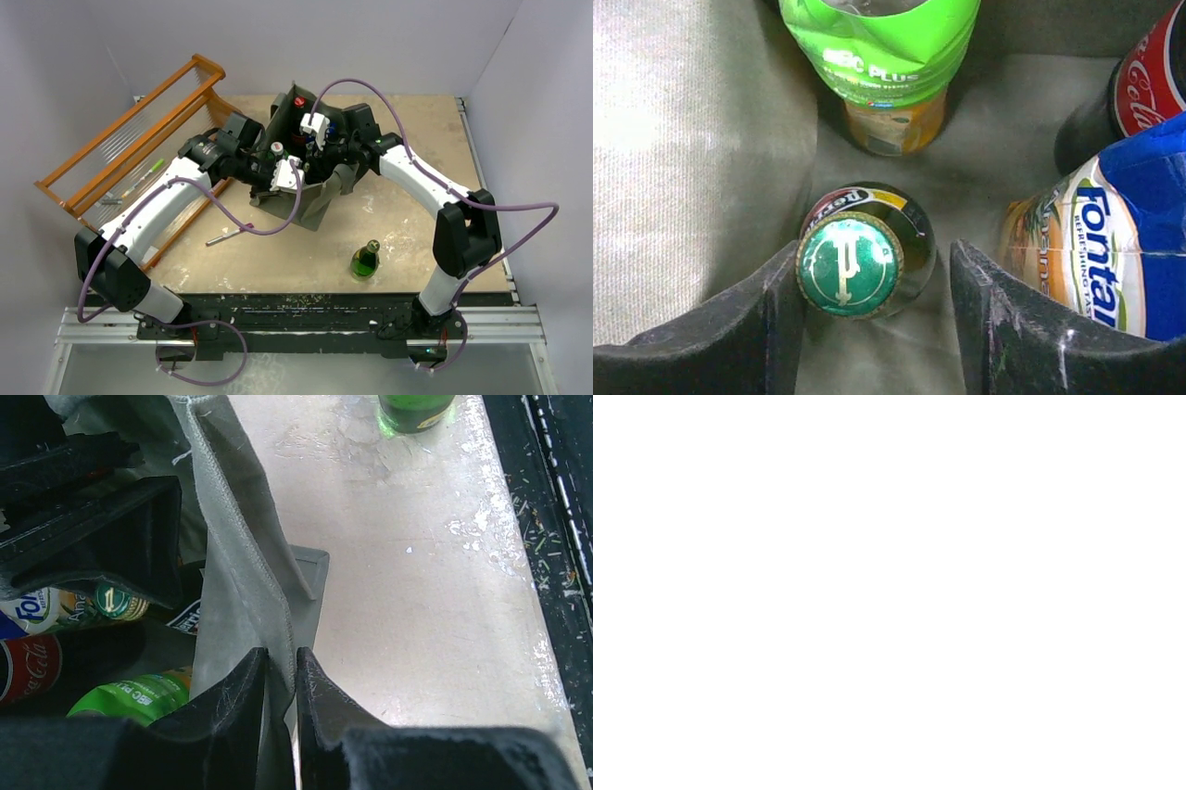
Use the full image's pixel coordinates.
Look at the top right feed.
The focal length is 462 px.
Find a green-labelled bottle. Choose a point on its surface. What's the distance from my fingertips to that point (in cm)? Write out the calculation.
Where the fingertips would meet: at (879, 248), depth ≈ 15.0 cm
Green-labelled bottle: at (881, 18), depth ≈ 12.3 cm
Forward = object depth - fingertip depth = 12.3 - 15.0 = -2.7 cm
Right of the fingertips ≈ 0.1 cm
Down from the fingertips ≈ -6.4 cm
Total distance = sqrt(forward^2 + right^2 + down^2) = sqrt((-2.7)^2 + 0.1^2 + (-6.4)^2) = 6.9 cm
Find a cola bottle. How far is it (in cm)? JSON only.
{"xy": [1157, 65], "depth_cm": 15.2}
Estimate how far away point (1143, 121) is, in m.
0.163
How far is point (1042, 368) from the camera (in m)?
0.064
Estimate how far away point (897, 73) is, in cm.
14.2
